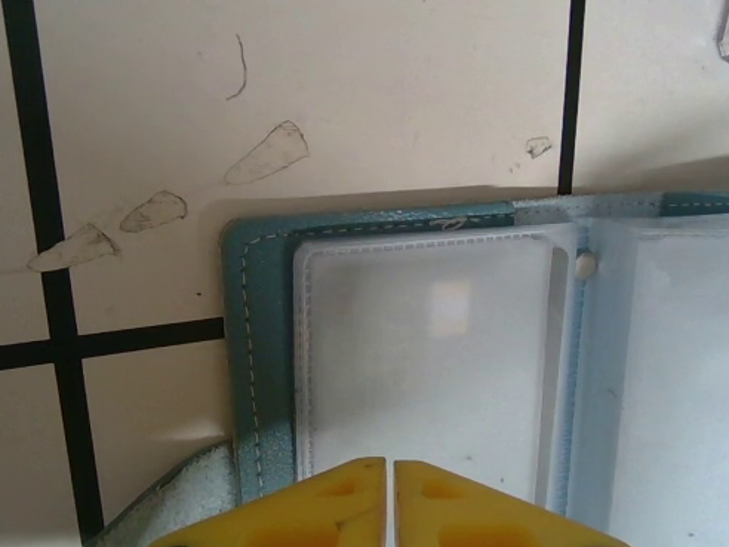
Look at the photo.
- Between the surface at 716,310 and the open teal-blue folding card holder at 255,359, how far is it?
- Around 0.090 m.
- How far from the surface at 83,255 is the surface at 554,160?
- Around 0.093 m.
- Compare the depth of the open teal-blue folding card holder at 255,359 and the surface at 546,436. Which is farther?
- The surface at 546,436.
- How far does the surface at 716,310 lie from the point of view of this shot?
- Around 0.114 m.
